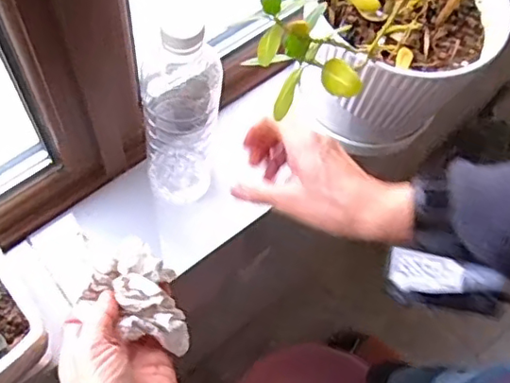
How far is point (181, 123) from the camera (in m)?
0.476
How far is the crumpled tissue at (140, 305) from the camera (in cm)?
40.2
